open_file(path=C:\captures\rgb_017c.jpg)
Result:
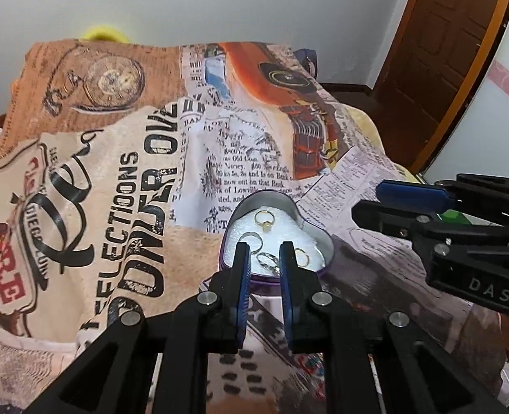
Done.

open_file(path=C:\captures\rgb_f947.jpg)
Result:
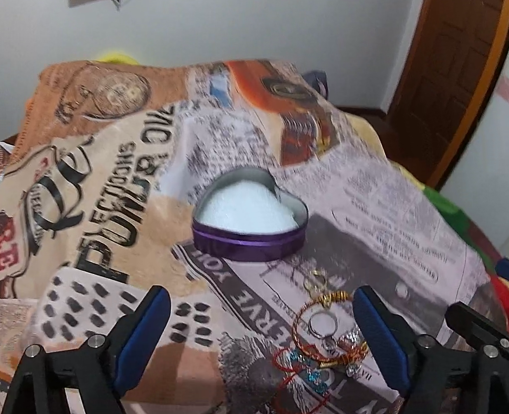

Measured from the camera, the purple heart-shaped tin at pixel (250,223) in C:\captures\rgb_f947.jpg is 22.2 centimetres away.
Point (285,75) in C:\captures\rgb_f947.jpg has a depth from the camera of 67.2 centimetres.
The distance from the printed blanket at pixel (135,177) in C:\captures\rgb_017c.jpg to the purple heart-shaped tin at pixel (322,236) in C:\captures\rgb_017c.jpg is 20.6 centimetres.
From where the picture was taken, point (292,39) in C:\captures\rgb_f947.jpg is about 129.5 centimetres away.
